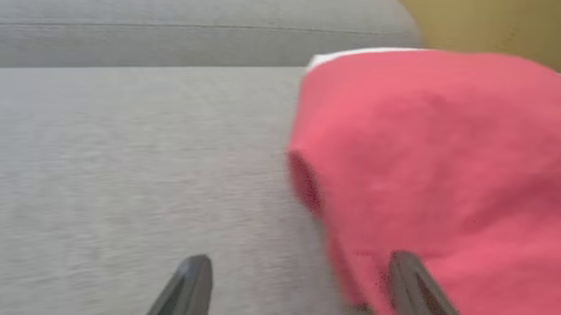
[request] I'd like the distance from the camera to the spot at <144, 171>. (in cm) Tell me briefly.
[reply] The spot at <144, 171> appears at a camera distance of 19.5 cm.
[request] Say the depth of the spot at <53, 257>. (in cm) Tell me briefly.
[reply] The spot at <53, 257> sits 15.1 cm from the camera.
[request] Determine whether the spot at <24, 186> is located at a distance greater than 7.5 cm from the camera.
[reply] yes
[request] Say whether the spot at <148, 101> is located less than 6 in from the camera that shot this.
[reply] no
